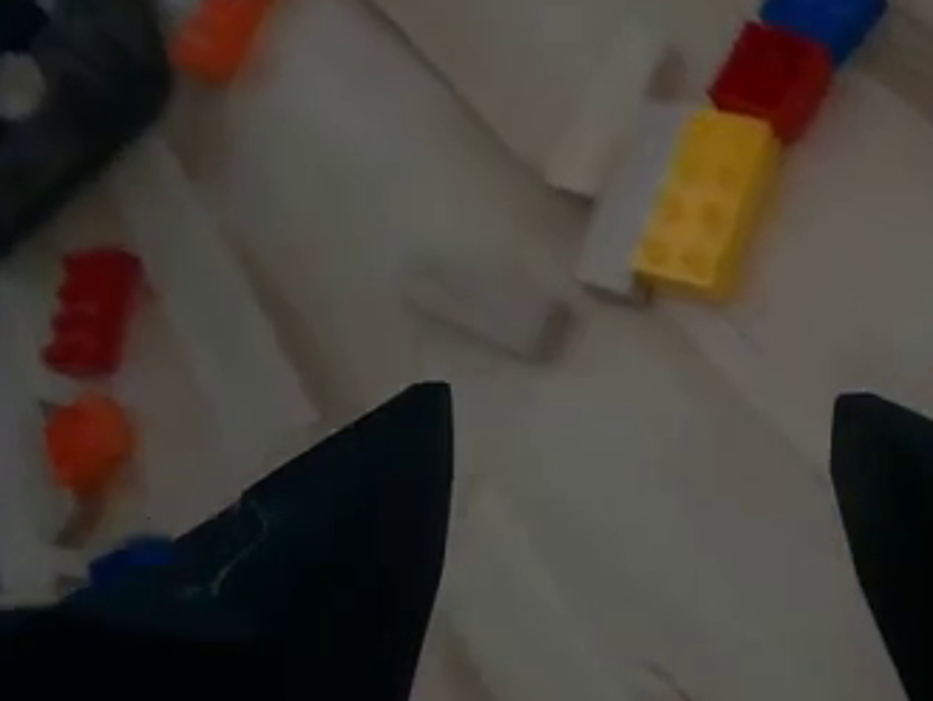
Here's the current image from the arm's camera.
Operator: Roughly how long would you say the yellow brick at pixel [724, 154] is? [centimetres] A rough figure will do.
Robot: 7cm
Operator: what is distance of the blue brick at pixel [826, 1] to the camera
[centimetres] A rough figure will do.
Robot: 33cm
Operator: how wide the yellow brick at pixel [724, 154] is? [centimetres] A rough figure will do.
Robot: 3cm
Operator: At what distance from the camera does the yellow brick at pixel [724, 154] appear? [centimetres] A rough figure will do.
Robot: 32cm
